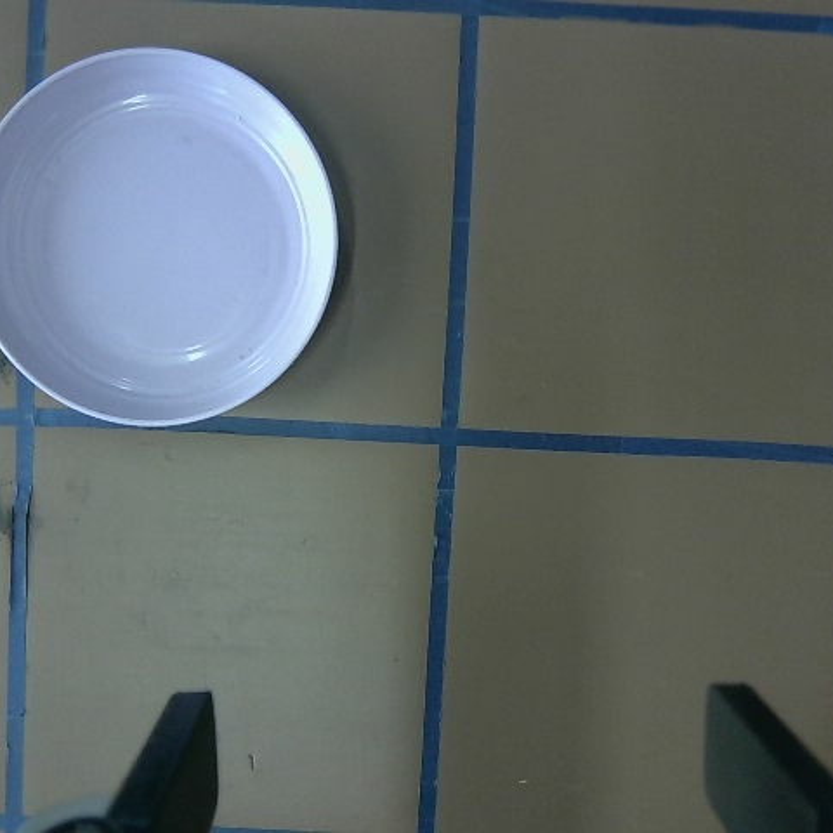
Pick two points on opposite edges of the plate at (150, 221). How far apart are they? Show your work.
Real size ~ 19.8 cm
Edges: (150, 49), (150, 424)
Size in the image = 424 - 49 = 375 px
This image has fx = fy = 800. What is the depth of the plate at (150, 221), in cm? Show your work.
Depth = focal length * real size / size in the image = 800 * 19.8 / 375 = 42.2 cm
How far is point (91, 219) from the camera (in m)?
0.446
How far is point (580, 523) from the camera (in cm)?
45.5
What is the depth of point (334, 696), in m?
0.461
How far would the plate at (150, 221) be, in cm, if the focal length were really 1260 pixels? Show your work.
Depth = focal length * real size / size in the image = 1260 * 19.8 / 375 = 66.5 cm
